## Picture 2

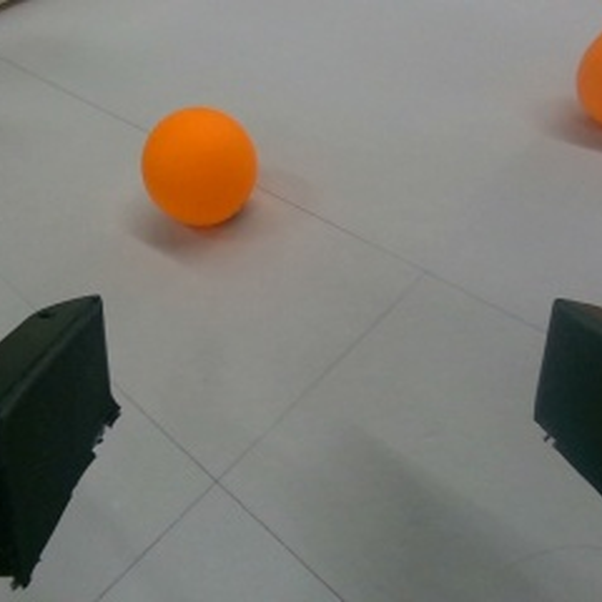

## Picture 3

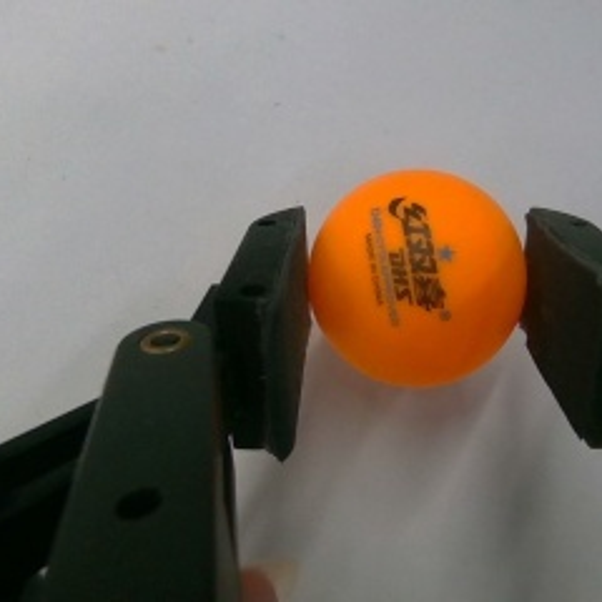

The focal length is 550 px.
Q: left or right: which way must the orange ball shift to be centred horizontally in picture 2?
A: Right.
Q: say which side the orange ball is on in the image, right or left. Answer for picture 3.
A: Right.
